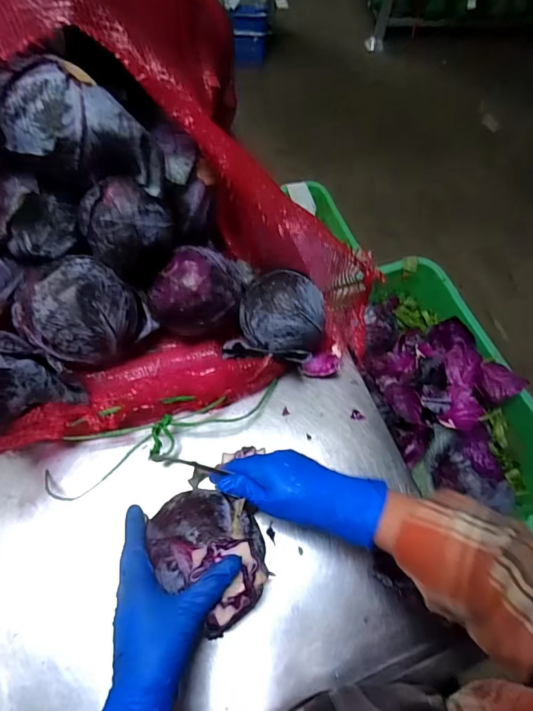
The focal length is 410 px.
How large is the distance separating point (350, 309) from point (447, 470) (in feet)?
1.39

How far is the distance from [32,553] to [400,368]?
0.66m

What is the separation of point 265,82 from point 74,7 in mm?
1850

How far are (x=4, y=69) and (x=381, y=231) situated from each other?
1612 millimetres

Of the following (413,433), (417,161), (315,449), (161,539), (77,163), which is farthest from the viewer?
(417,161)

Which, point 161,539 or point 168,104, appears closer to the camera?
point 161,539

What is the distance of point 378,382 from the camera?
76.8 cm

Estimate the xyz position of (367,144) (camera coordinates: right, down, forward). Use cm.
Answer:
(44.1, -92.0, 177.1)

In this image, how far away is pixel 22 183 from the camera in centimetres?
46.3

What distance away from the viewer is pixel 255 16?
6.127 ft

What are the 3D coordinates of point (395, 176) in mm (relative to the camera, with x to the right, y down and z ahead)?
(553, -765, 1732)

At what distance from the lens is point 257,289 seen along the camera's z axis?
511 millimetres

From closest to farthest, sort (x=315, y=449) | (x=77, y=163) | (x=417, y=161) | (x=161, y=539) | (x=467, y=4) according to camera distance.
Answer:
(x=161, y=539), (x=77, y=163), (x=315, y=449), (x=417, y=161), (x=467, y=4)

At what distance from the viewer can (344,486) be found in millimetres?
376

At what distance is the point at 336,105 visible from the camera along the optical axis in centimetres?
182.7

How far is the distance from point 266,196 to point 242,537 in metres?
0.37

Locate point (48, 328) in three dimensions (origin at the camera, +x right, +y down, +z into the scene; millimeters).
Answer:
(-247, -30, 458)

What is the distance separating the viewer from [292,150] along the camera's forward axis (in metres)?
1.84

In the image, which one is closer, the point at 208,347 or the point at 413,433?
the point at 208,347

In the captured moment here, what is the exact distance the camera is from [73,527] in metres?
0.47

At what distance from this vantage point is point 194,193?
0.53 meters

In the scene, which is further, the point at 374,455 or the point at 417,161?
the point at 417,161

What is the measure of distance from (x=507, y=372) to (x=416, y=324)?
0.727ft
